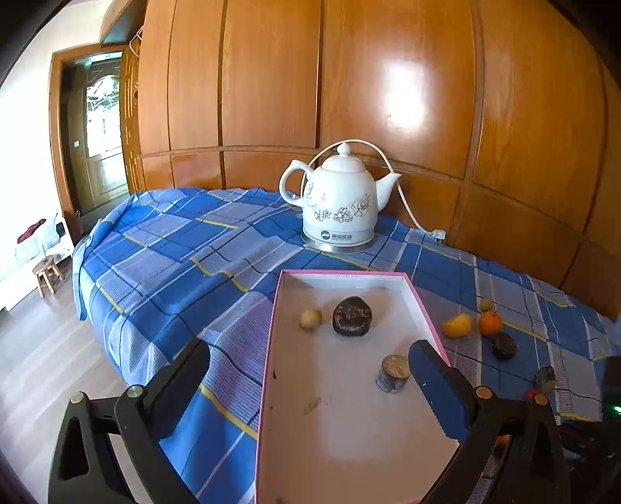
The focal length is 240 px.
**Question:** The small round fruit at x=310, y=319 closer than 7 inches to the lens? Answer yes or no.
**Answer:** No

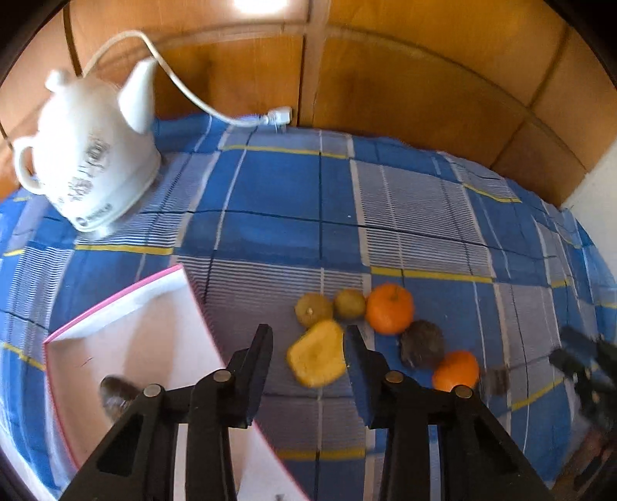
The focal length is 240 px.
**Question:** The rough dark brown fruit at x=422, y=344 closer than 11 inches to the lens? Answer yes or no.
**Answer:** Yes

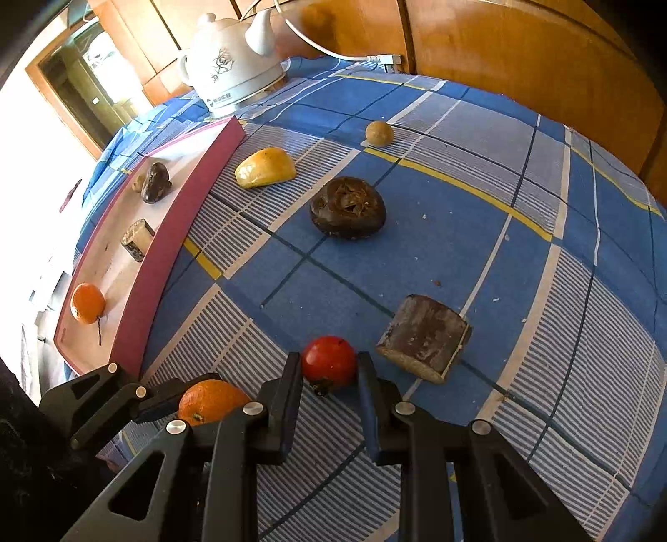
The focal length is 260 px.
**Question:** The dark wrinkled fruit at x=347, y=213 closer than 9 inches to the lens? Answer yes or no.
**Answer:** Yes

